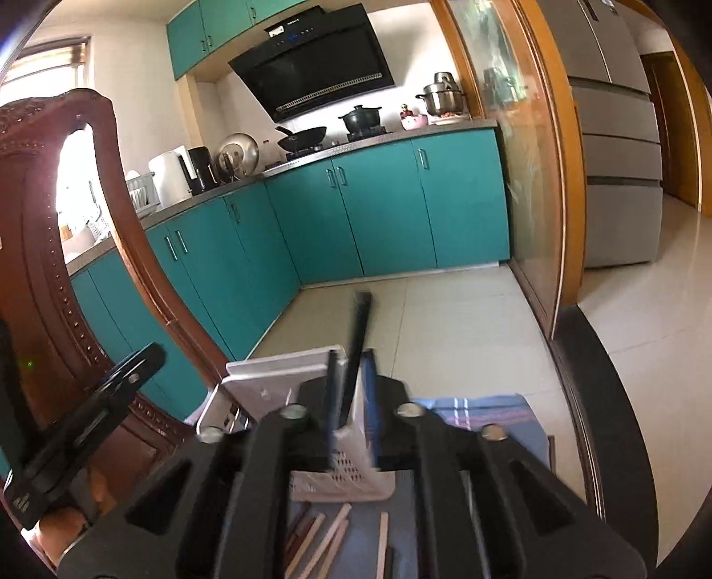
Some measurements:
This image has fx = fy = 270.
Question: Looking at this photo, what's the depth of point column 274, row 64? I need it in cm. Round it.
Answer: around 125 centimeters

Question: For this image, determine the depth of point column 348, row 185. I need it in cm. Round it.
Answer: around 134 centimeters

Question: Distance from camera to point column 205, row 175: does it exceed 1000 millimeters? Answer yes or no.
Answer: yes

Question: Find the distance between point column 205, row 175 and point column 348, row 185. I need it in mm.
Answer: around 760 millimeters

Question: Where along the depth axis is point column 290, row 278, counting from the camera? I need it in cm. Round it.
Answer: around 163 centimeters

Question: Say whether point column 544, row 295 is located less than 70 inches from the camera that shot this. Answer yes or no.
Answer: yes

